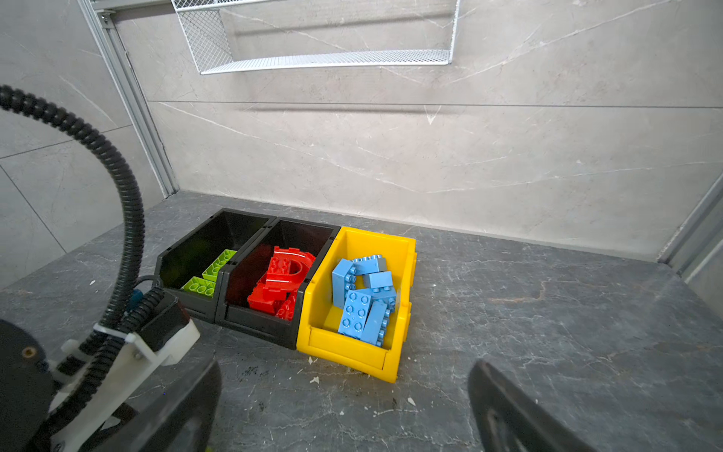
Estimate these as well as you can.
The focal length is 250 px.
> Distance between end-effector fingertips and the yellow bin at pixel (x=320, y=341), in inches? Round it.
Estimated at 9in.
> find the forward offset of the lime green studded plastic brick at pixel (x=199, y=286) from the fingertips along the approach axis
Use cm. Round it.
That'd be 26cm.
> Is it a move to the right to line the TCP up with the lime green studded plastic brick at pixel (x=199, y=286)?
no
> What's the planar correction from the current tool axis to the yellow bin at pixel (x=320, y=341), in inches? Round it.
You'd move 1in left and 6in down.
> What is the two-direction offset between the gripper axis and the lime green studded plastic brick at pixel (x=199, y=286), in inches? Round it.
Move the gripper 9in left and 7in down.
